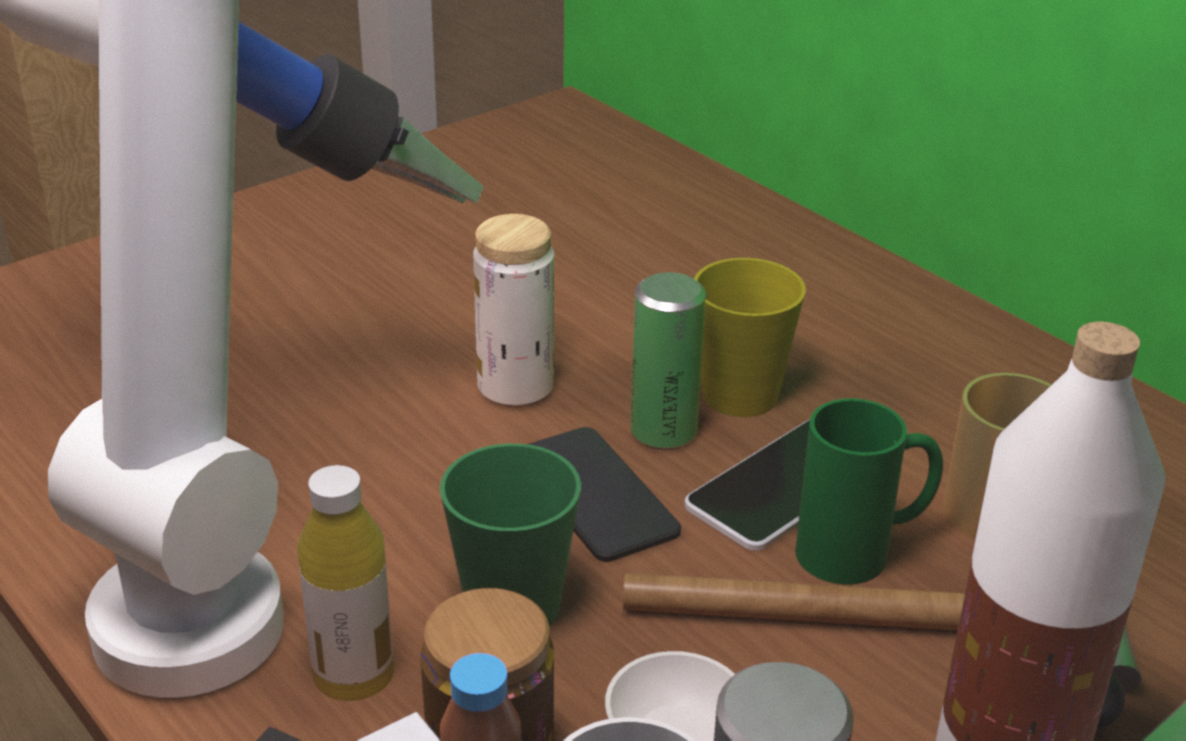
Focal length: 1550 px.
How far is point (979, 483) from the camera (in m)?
1.098
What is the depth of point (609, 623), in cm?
104.5
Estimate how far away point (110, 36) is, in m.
0.818
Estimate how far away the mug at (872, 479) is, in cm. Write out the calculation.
Actual size ≈ 12.6 cm
Endpoints: (860, 583), (881, 404)
Size in pixels = √((881 - 860)² + (583 - 404)²) = 180 px
Depth = focal length × actual size / size in pixels = 1550 × 12.6 / 180 = 108.5 cm
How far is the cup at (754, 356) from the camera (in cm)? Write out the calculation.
Actual size ≈ 12.7 cm
Endpoints: (748, 258), (759, 415)
Size in pixels = √((759 - 748)² + (415 - 258)²) = 157 px
Depth = focal length × actual size / size in pixels = 1550 × 12.7 / 157 = 125.4 cm
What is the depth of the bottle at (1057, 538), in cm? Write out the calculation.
Actual size ≈ 8.5 cm
Endpoints: (980, 523), (1144, 555)
Size in pixels = √((1144 - 980)² + (555 - 523)²) = 167 px
Depth = focal length × actual size / size in pixels = 1550 × 8.5 / 167 = 78.9 cm
